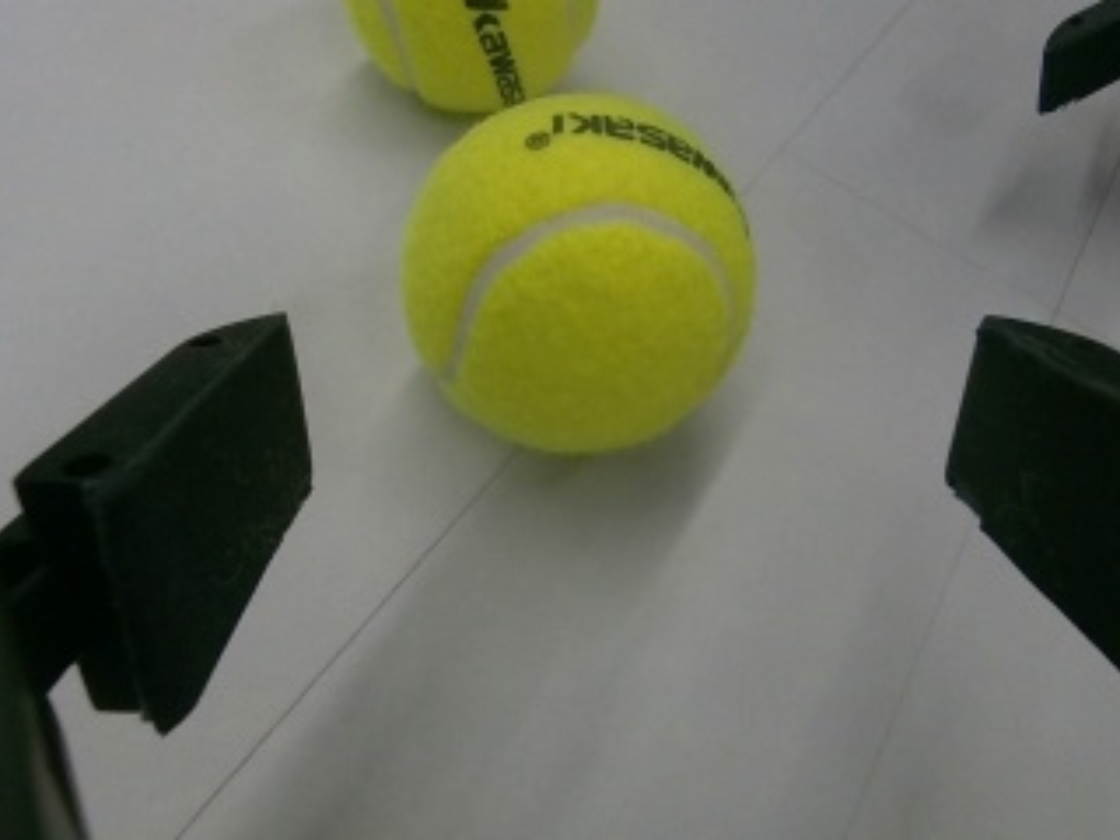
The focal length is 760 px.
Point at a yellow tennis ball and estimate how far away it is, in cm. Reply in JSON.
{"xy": [579, 274], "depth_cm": 11.5}
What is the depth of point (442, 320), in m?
0.13
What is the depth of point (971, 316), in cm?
20.8
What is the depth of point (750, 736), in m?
0.14
